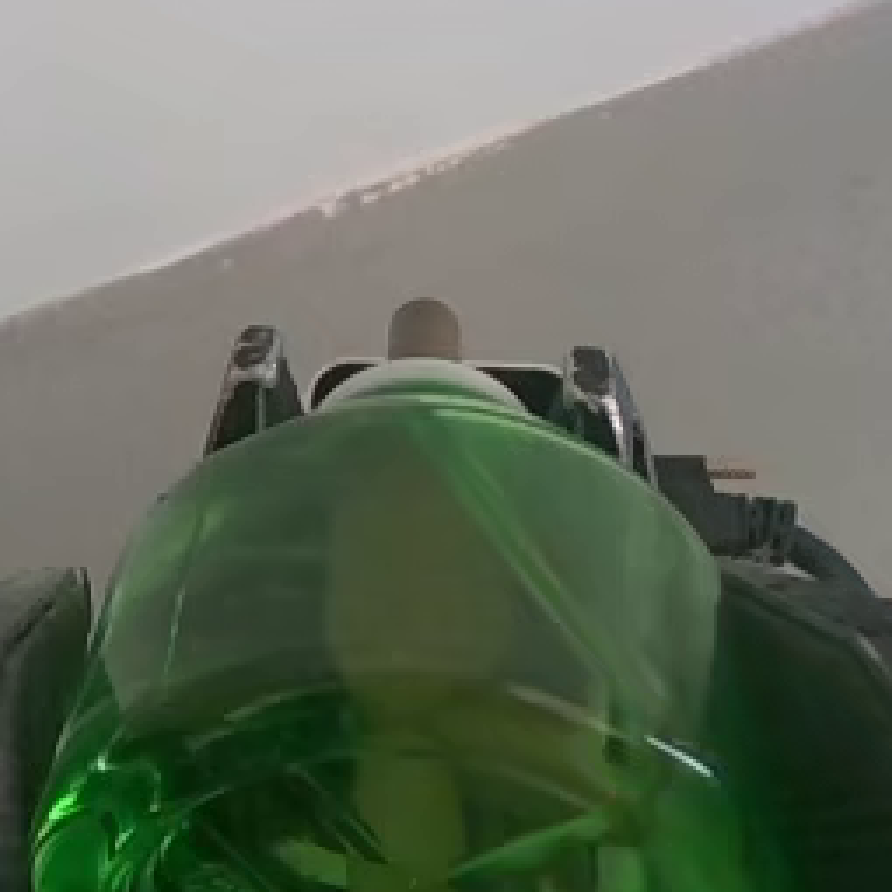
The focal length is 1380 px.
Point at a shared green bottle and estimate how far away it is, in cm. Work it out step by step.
Location: (400, 862)
Opposite edges: (38, 834), (713, 709)
Apparent span = √((713 - 38)² + (834 - 709)²) = 686 px
Real span ≈ 3.9 cm
Depth = focal length × real span / apparent span = 1380 × 3.9 / 686 = 7.8 cm
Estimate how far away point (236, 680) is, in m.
0.078
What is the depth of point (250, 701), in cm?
7.7
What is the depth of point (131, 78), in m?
0.506
